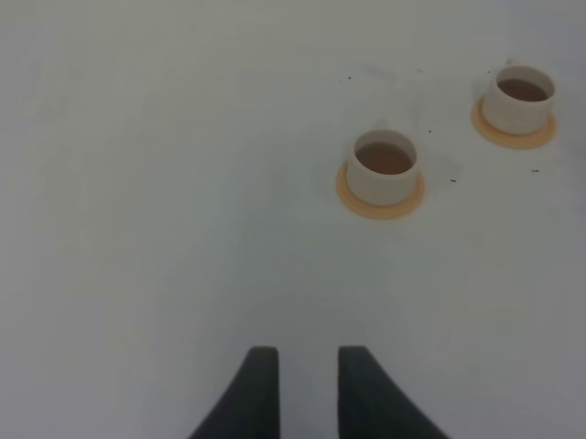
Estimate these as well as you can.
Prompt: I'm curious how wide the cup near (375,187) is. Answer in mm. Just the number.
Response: 47

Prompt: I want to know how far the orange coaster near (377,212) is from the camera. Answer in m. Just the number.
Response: 0.391

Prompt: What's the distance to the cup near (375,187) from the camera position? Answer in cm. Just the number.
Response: 37.6

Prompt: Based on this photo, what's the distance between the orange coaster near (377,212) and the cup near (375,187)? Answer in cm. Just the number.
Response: 2.3

